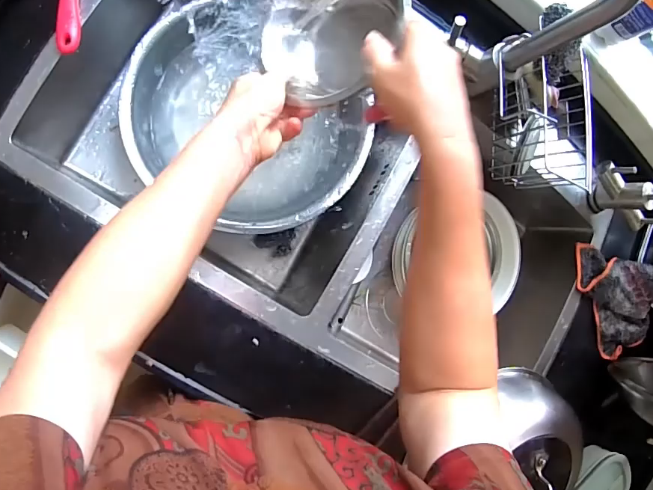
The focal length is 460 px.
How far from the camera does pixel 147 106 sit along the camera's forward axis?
2.007 feet

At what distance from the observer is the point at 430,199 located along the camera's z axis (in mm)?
331

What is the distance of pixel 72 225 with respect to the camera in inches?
17.12

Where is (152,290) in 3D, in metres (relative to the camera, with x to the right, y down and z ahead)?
(-0.118, 0.031, 0.297)

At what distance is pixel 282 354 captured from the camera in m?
0.50

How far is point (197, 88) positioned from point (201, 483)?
55.6 centimetres

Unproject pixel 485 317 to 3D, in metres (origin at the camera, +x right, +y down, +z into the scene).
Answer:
(0.128, 0.056, 0.348)

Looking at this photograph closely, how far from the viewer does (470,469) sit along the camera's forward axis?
0.27 m

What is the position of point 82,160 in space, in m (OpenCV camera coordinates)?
(-0.360, -0.130, 0.611)

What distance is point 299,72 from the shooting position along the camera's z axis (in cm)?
44.5

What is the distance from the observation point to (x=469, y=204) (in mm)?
327

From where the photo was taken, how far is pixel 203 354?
0.51 meters

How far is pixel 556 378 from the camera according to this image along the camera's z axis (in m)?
0.60

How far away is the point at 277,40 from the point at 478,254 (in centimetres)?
29.5
